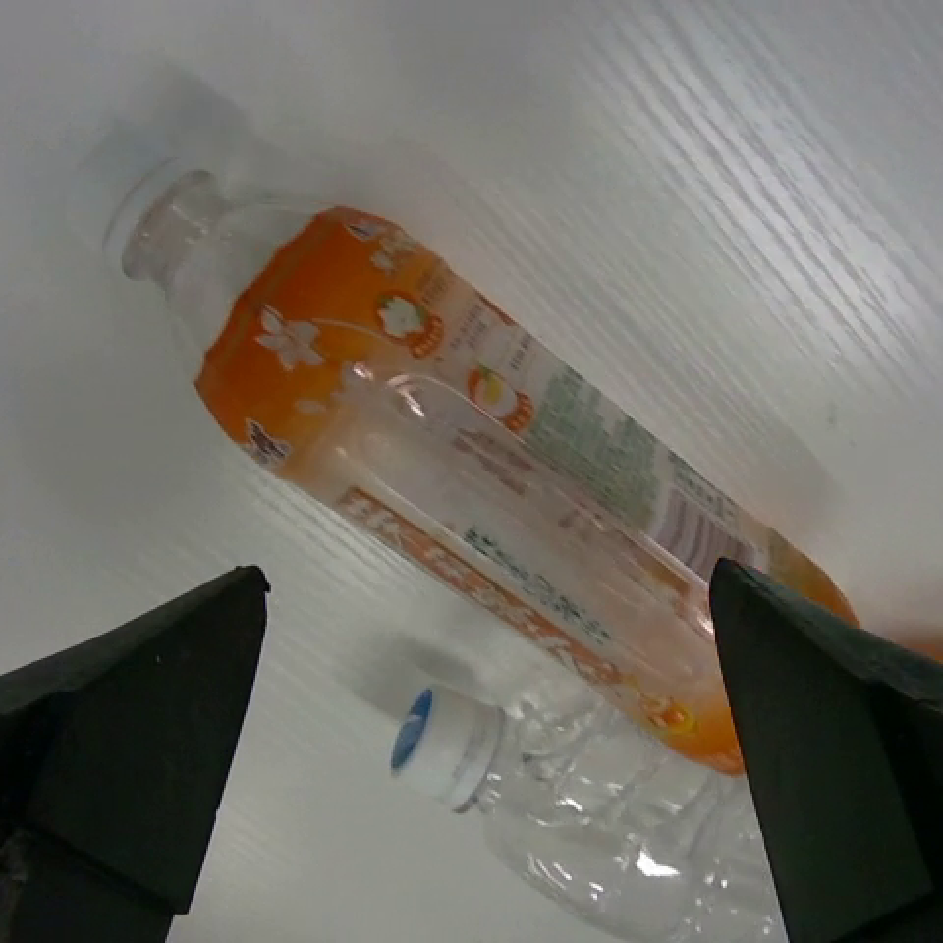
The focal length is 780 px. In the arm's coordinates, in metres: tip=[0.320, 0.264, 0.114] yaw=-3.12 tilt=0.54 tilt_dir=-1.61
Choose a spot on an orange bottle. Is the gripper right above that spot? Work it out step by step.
Orange bottle: at (454, 443)
Spot straight below the gripper: (486, 520)
Offset right in the picture ≈ -0.007 m
Offset up in the picture ≈ 0.018 m
Picture right, in the arm's axes = (cos(yaw), sin(yaw)) = (cos(-3.12), sin(-3.12)) = (-1.000, -0.022)
Picture up, in the arm's axes = (-sin(yaw), cos(yaw)) = (0.022, -1.000)
Move = offset right * picture right + offset up * picture up = -0.007 * (-1.000, -0.022) + 0.018 * (0.022, -1.000) = (0.007, -0.018) m
New position = tip + move = (0.320, 0.264) + (0.007, -0.018) = (0.327, 0.246) m
Length of the move = sqrt(0.007^2 + (-0.018)^2) = 0.019 m
Lined up (within 0.02 m)? 0.019 < 0.02, so yes
